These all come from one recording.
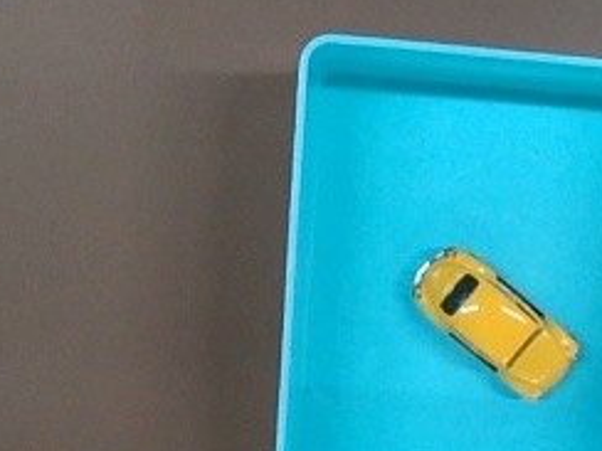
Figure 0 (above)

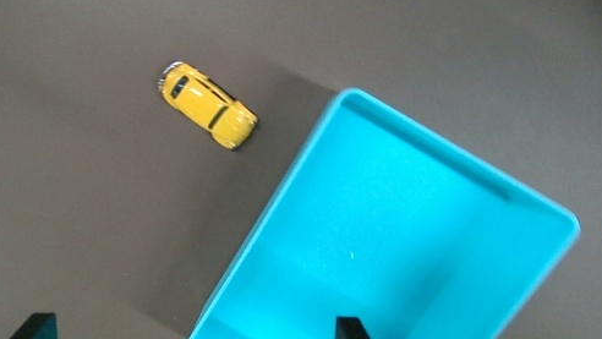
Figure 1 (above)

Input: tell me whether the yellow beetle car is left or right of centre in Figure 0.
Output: right
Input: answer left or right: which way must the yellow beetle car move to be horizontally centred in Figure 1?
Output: right
